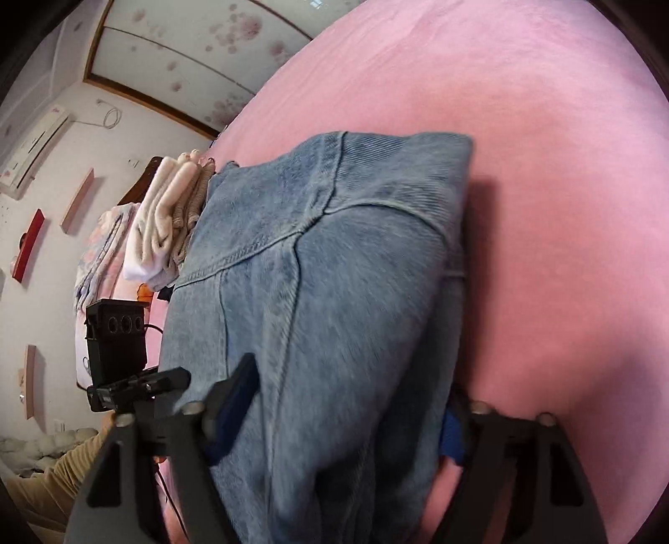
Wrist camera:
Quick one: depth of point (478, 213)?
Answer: Approximately 8.4 cm
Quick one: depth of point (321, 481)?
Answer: Approximately 7.4 cm
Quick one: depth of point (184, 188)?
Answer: Approximately 45.3 cm
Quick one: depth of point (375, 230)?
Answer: Approximately 7.3 cm
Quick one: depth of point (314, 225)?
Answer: Approximately 9.1 cm
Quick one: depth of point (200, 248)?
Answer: Approximately 20.2 cm
